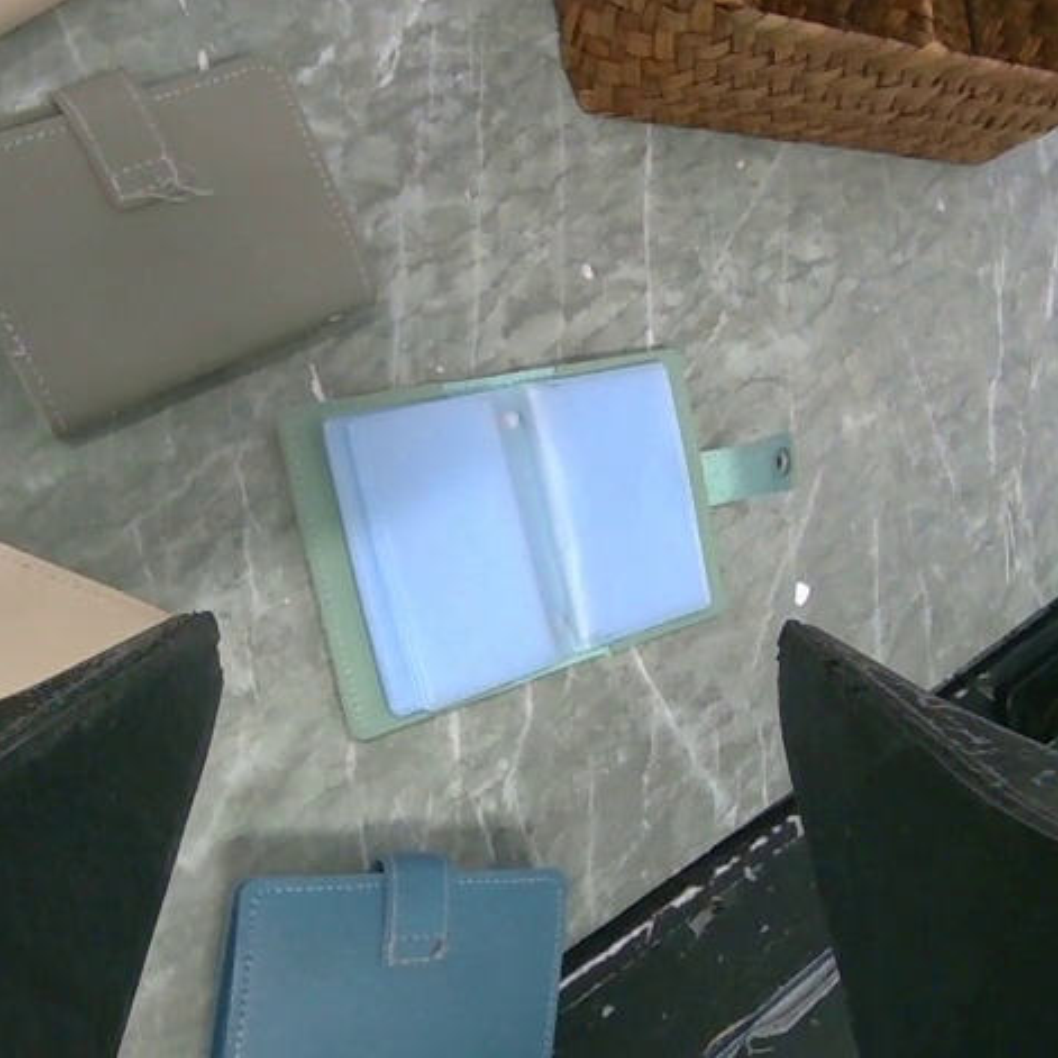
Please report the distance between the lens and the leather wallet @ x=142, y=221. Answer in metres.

About 0.258 metres.

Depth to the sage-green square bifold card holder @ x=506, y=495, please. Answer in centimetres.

It's 32.5 centimetres away.

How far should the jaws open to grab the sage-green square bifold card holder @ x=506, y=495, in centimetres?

I'd put it at 10.2 centimetres.

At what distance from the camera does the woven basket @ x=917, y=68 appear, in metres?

Estimated at 0.360 metres.

